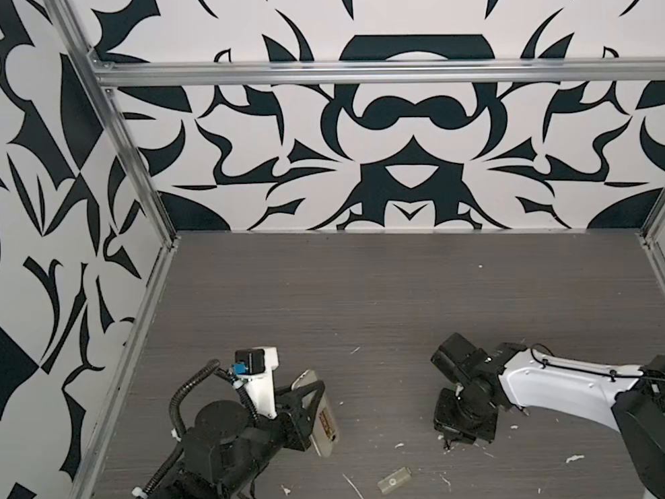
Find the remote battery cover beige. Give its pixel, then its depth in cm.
(402, 475), 86.6 cm
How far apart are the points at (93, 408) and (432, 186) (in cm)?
83.5
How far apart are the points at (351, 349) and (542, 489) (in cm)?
43.1
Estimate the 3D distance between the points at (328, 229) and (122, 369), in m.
0.550
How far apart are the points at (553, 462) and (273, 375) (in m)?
0.522
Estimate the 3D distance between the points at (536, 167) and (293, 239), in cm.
58.8
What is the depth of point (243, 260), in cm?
124.7
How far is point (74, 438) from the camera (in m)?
0.910
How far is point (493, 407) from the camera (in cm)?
75.7
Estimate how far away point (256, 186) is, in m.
1.167
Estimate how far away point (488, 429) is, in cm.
83.0
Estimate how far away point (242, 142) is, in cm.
108.2
